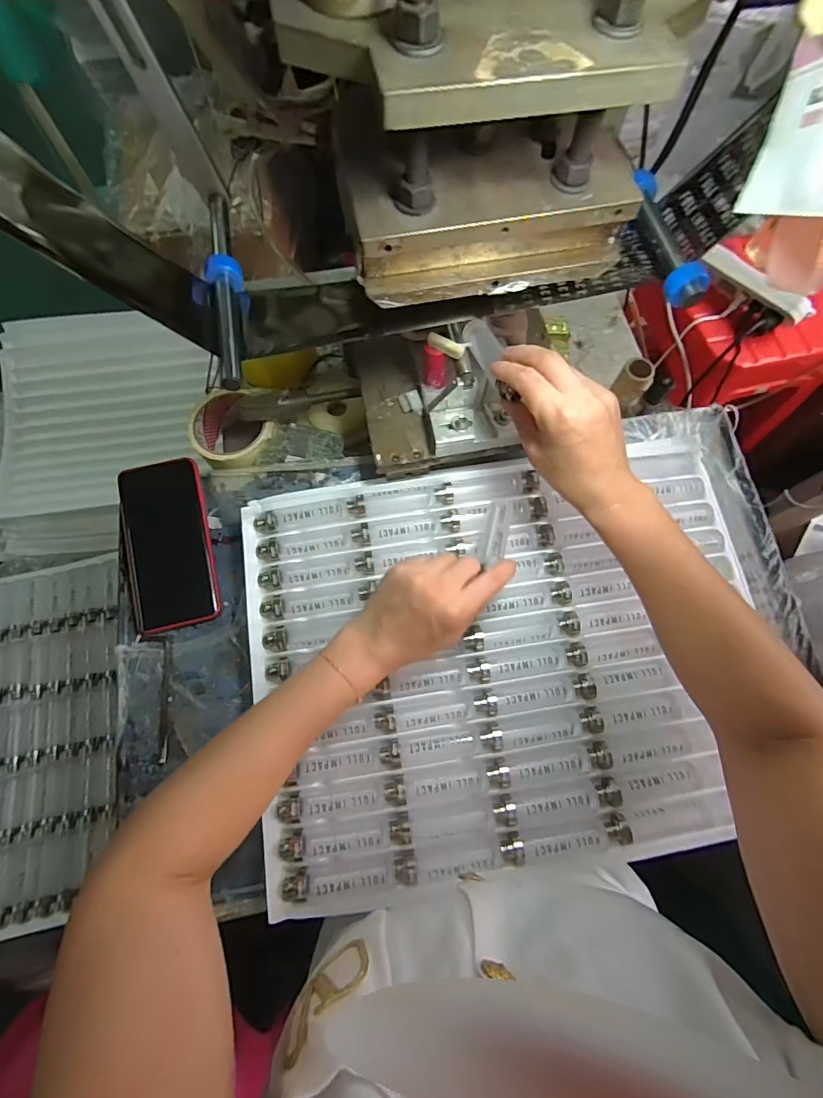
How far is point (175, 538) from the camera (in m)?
0.418
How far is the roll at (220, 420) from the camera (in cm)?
50.4
